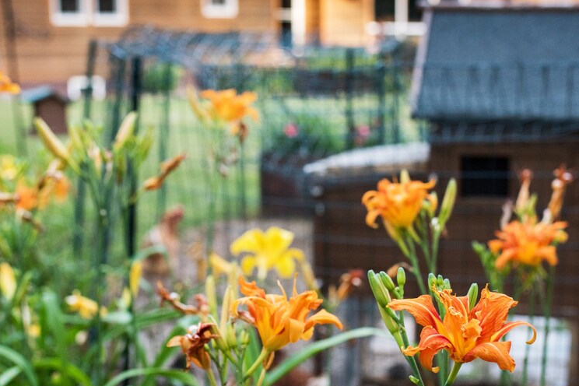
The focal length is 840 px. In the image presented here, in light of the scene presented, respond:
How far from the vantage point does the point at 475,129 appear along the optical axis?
2.72 metres

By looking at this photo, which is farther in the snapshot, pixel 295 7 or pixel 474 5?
pixel 295 7

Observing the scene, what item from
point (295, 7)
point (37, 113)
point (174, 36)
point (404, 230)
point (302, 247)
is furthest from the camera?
point (295, 7)

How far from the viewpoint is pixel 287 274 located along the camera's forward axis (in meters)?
1.73

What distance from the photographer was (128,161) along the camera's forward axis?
62.5 inches

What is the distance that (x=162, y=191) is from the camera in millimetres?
2880

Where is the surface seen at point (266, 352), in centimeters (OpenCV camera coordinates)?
(-2, 16, 85)

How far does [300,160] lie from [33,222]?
3703mm

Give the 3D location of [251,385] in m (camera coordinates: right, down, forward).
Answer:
(-0.06, 0.33, 1.44)

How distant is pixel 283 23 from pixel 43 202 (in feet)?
49.4

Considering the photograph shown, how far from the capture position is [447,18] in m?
2.82

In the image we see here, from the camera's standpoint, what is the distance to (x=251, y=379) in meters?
1.38

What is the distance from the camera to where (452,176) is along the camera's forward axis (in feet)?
8.48

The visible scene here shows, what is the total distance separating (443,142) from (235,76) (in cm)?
112

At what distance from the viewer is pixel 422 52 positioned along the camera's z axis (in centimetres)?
274

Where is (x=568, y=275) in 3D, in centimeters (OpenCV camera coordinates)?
(87, 26, 268)

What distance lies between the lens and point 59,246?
11.1ft

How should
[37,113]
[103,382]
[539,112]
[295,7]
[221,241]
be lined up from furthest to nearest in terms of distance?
[295,7] > [221,241] > [37,113] > [539,112] > [103,382]

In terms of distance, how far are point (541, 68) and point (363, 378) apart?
1.38 meters

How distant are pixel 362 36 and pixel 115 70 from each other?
14038 millimetres

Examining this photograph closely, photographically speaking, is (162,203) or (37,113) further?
(37,113)

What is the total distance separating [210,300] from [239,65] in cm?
196

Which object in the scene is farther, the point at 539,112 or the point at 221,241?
the point at 221,241
